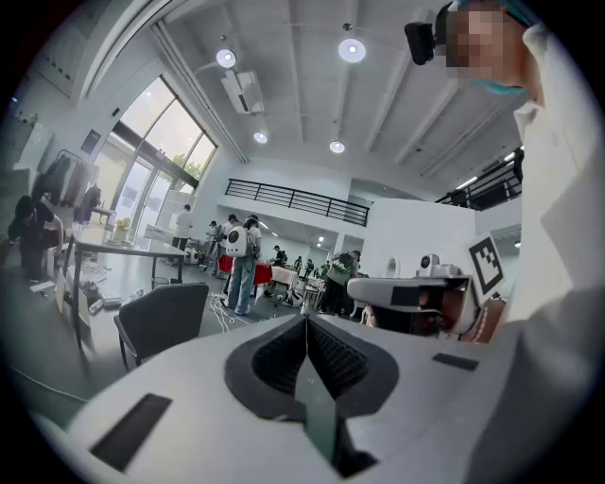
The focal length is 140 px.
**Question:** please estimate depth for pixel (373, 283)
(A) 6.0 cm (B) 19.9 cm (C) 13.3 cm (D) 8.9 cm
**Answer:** C

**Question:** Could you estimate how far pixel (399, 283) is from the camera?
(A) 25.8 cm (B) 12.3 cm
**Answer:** B

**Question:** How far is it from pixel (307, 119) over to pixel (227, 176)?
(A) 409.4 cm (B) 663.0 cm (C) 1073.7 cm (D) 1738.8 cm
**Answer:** A

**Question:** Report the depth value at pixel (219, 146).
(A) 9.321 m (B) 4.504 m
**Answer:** B

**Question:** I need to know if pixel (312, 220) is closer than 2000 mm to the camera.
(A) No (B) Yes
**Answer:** A

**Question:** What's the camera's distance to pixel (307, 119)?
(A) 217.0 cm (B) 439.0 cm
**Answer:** B

